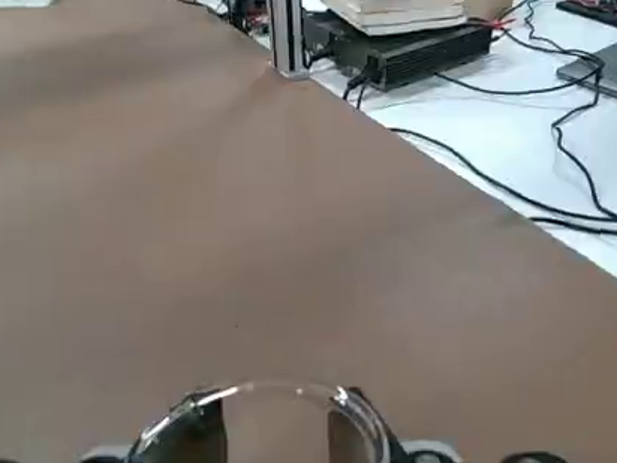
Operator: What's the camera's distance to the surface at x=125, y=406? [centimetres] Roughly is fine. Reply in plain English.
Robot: The surface at x=125, y=406 sits 42 cm from the camera.
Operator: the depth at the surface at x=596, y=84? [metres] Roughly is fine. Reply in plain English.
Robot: Along the camera's viewing axis, the surface at x=596, y=84 is 0.84 m out.
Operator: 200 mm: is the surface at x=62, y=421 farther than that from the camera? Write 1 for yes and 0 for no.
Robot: 1
